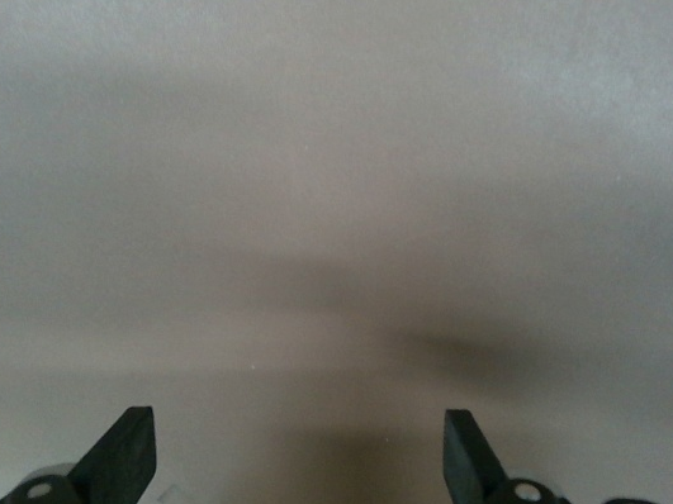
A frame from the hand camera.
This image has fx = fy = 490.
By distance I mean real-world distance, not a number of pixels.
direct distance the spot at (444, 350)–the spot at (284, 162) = 142 millimeters
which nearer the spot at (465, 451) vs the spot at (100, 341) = the spot at (465, 451)
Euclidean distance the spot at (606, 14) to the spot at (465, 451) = 217 millimeters
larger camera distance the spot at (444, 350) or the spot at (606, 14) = the spot at (444, 350)
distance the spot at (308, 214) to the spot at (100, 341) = 153 millimeters
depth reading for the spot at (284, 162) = 261 millimeters
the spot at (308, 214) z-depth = 269 millimeters
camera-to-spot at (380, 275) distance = 278 millimeters
